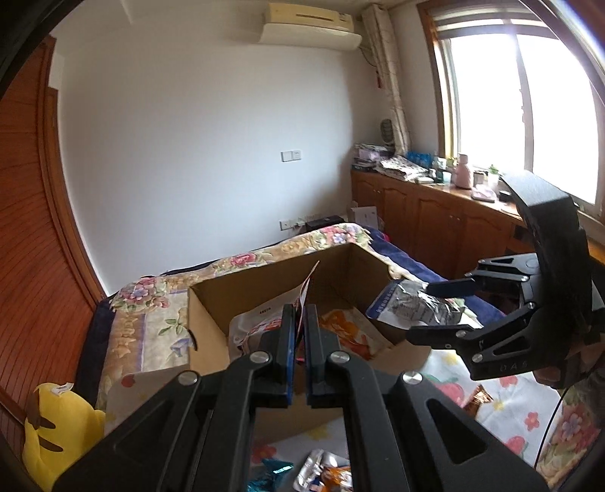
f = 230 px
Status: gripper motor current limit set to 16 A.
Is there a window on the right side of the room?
Yes, there is a window on the right side of the room.

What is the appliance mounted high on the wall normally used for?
Cooling or heating the room

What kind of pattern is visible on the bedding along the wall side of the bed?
The bedding has a floral pattern with pink flowers.

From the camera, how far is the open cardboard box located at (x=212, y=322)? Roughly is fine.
Approx. 37 centimetres

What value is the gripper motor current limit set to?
The gripper motor current limit is set to 16 A.

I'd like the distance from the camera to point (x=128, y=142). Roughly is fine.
Approx. 126 centimetres

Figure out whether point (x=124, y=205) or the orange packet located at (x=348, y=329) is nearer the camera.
The orange packet located at (x=348, y=329)

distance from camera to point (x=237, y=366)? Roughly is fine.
Approx. 7 centimetres

